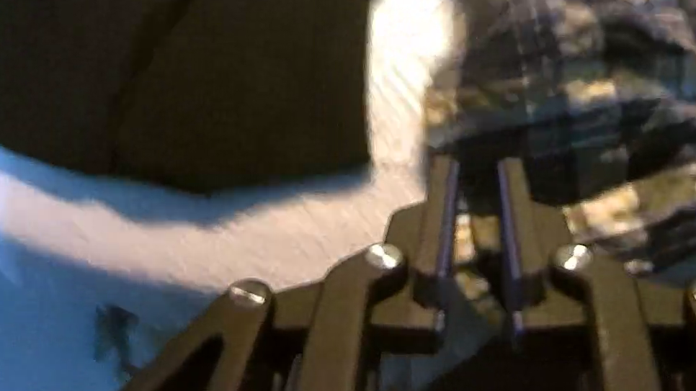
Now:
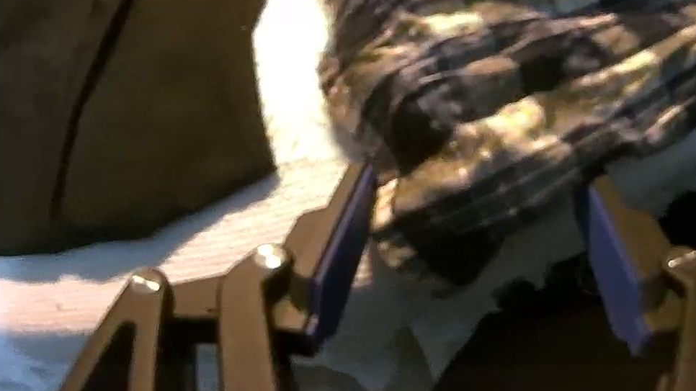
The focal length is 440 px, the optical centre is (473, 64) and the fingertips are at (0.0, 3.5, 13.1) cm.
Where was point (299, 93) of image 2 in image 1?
[407, 88]
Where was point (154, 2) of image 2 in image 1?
out of view
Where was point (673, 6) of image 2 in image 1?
out of view
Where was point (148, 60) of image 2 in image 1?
[247, 3]
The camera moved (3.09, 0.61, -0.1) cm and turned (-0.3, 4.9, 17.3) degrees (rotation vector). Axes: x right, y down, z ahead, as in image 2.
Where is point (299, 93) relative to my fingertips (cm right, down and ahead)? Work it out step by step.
In image 1: (407, 88)
Lens distortion: too large to triangulate
Depth by eye ~ 14.8 cm
Right of the camera ~ -6.2 cm
Down from the camera ~ 1.0 cm
From the fingertips = (right, down, depth) - fingertips = (-6.2, 1.0, 14.8) - (0.0, 3.5, 13.1) = (-6.2, -2.5, 1.7) cm
Between the fingers? no
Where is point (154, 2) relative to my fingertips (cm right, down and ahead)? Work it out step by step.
In image 1: out of view, so can't triangulate
Depth by eye ~ 15.5 cm
Right of the camera ~ -14.0 cm
Down from the camera ~ -2.7 cm
From the fingertips = (right, down, depth) - fingertips = (-14.0, -2.7, 15.5) - (0.0, 3.5, 13.1) = (-14.0, -6.2, 2.4) cm
Between the fingers? no
